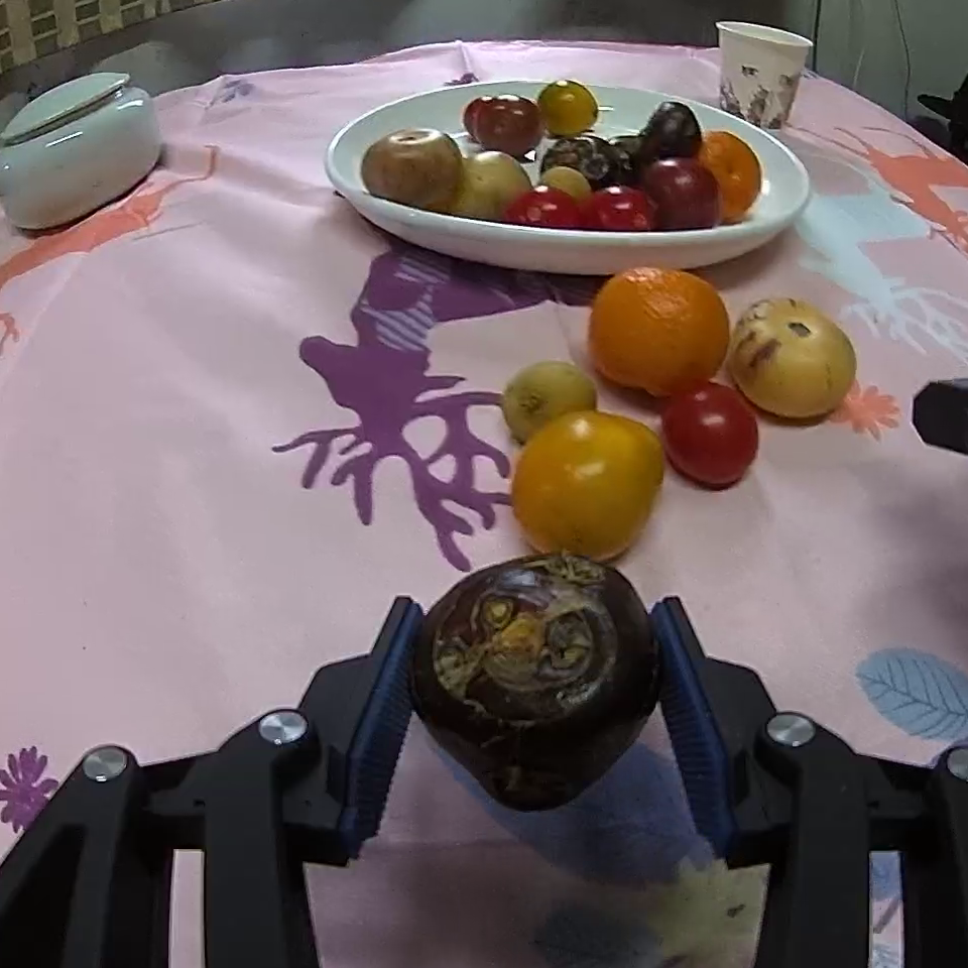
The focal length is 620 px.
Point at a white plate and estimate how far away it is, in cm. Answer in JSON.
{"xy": [486, 242], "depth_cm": 22.3}
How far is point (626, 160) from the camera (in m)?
0.274
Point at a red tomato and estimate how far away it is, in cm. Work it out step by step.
Location: (711, 429)
Edge pixels: (710, 382), (710, 485)
Apparent size = 485 − 382 = 103 px
Actual size ≈ 3.1 cm
Depth = focal length × actual size ÷ apparent size = 620 × 3.1 ÷ 103 = 18.7 cm
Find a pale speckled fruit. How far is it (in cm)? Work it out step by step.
Location: (554, 388)
Edge pixels: (503, 414), (586, 375)
Apparent size = √((586 − 503)² + (414 − 375)²) = 92 px
Actual size ≈ 2.7 cm
Depth = focal length × actual size ÷ apparent size = 620 × 2.7 ÷ 92 = 18.2 cm
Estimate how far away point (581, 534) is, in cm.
14.6
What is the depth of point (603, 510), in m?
0.146
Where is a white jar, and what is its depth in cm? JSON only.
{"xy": [83, 142], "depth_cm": 29.1}
